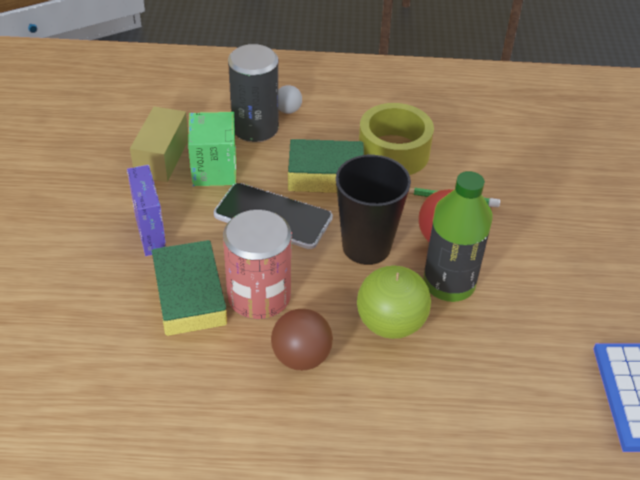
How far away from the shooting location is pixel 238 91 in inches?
45.34

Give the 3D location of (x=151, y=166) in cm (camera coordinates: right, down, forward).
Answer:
(-22.0, -9.6, 113.8)

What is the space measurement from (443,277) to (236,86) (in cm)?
38.2

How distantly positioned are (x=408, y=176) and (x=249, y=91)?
0.883 ft

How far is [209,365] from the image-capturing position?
3.125 feet

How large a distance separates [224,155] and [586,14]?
231.8 cm

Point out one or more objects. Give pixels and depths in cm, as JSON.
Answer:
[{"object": "ball", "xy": [301, 339], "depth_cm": 90.6}, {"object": "bottle", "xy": [458, 240], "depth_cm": 95.0}]

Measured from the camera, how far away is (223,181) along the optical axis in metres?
1.15

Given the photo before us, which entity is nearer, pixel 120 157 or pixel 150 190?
pixel 150 190

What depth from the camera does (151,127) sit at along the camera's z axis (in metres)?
1.15

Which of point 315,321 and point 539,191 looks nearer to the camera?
point 315,321

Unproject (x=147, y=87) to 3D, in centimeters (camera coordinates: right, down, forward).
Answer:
(-25.6, -22.6, 129.3)

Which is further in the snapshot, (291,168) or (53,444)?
(291,168)

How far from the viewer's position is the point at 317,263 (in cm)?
106.0

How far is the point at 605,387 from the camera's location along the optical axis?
0.94 metres

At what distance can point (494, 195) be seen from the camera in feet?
3.78

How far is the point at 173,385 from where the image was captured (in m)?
0.93

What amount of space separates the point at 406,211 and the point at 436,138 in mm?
157
